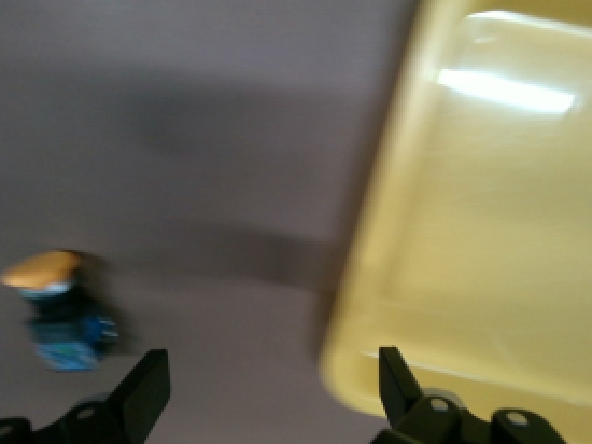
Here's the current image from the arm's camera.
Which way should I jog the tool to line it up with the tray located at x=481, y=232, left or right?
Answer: right
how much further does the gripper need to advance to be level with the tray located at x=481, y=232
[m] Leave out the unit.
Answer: 0.05
